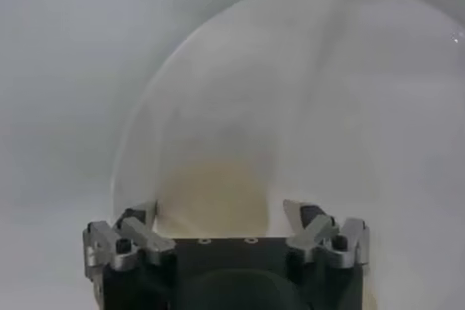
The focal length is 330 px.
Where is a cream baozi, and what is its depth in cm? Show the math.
Position in the image: (213, 193)
Edges: (158, 198), (266, 198)
Apparent span = 266 - 158 = 108 px
Real span ~ 8.1 cm
Depth = focal length * real span / apparent span = 330 * 8.1 / 108 = 24.8 cm
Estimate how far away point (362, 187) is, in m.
0.243
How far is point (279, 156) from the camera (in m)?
0.236
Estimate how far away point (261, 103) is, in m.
0.232
